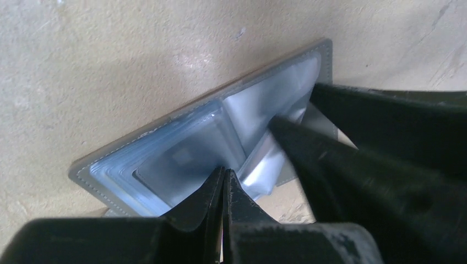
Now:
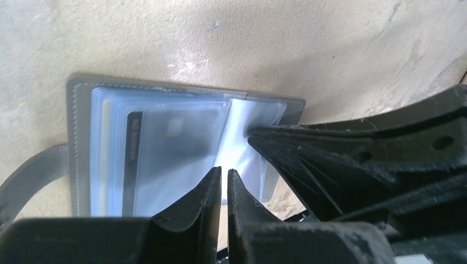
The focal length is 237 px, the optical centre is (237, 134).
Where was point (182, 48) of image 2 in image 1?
[202, 57]
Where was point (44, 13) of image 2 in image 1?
[52, 21]
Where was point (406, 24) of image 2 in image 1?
[451, 28]
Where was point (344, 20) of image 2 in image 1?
[382, 25]
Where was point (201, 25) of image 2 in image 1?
[225, 32]
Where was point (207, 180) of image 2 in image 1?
on the gripper
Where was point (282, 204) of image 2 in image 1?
[297, 214]
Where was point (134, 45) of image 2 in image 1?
[151, 55]
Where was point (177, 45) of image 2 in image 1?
[197, 54]
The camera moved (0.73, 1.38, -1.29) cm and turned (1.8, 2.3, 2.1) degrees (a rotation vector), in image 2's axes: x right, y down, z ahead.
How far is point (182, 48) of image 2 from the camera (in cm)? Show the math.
Match in image 1: (202, 57)
Lens distortion: small
With the camera's turn undone = (202, 57) rotated by (-1.8, -2.3, -2.1) degrees = (190, 66)
Parallax in y = 66 - 48 = 18 px
Pixels from centre = 66 - 134 = -68 px
Depth = (focal length · move down - pixels from centre · move ahead) / parallax = (237 · 1.38 - (-68) · (-1.29)) / 18 = (327.06 - 87.72) / 18 = 239.34 / 18 = 13.3 cm
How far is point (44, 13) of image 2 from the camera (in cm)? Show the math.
Match in image 1: (52, 21)
Lens distortion: small
With the camera's turn undone = (52, 21) rotated by (-1.8, -2.3, -2.1) degrees = (35, 34)
Parallax in y = 34 - 13 = 21 px
Pixels from centre = 34 - 134 = -100 px
Depth = (focal length · move down - pixels from centre · move ahead) / parallax = (237 · 1.38 - (-100) · (-1.29)) / 21 = (327.06 - 129) / 21 = 198.06 / 21 = 9.4 cm
